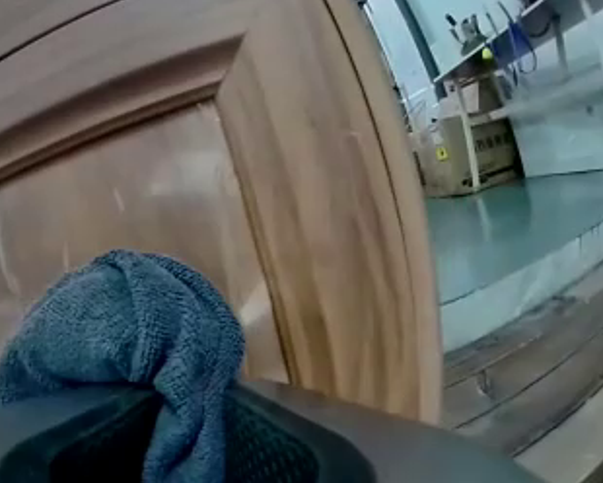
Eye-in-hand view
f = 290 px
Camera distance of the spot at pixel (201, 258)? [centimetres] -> Estimated at 10.3 centimetres.
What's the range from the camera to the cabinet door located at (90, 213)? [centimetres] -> It's 9.2 centimetres away.
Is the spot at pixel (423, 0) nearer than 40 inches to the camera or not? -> no
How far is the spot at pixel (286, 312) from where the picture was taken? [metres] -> Roughly 0.110 metres from the viewpoint.
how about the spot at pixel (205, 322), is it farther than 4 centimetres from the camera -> yes
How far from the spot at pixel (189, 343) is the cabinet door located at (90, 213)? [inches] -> Around 2.5 inches, point to point.
